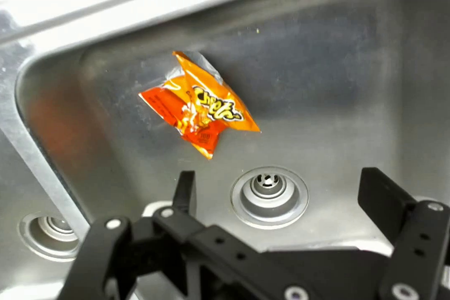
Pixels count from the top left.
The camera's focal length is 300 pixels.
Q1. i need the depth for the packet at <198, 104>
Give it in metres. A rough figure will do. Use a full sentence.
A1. The camera sees the packet at <198, 104> at a depth of 0.35 metres.

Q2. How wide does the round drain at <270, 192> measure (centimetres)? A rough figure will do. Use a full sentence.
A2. The width of the round drain at <270, 192> is 11 centimetres.

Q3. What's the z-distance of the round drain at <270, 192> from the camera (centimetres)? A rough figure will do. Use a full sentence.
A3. Relative to the camera, the round drain at <270, 192> sits at a depth of 49 centimetres.

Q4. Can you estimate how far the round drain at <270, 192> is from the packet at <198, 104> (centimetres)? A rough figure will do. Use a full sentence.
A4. As the crow flies, the packet at <198, 104> to the round drain at <270, 192> is 21 centimetres.

